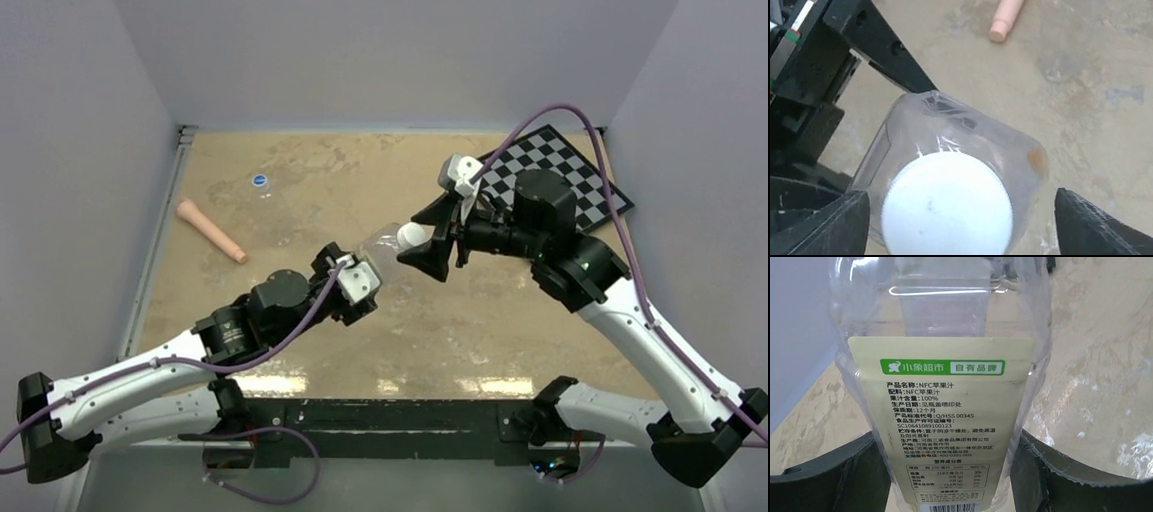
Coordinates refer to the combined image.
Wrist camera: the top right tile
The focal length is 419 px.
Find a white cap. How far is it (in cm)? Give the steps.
Position in the image: (945, 218)
Edge pixels: (881, 219), (1012, 219)
Apparent size = 1012 - 881 = 131 px
Physical size ~ 3.7 cm
Distance from the camera = focal length * physical size / apparent size = 419 * 3.7 / 131 = 11.8 cm
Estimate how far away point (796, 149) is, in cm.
23.6
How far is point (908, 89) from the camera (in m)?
0.233
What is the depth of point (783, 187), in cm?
20.4
